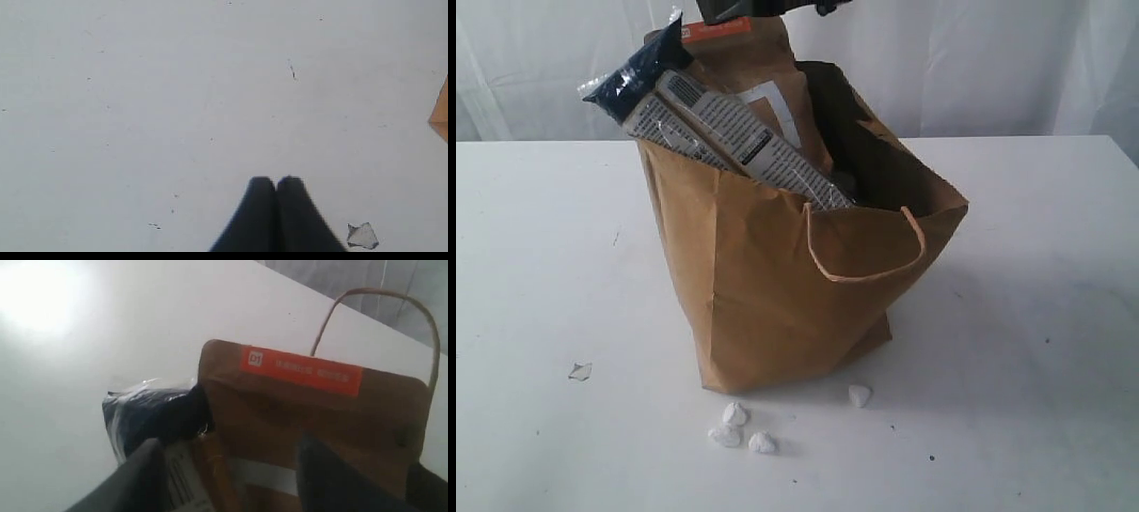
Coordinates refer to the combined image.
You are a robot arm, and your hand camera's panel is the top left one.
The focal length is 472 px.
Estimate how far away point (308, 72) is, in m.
0.50
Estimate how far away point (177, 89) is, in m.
0.47
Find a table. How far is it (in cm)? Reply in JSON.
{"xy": [156, 68], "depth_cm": 50.0}
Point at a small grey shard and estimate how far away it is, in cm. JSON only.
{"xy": [362, 237], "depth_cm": 31.9}
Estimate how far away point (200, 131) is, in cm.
41.2
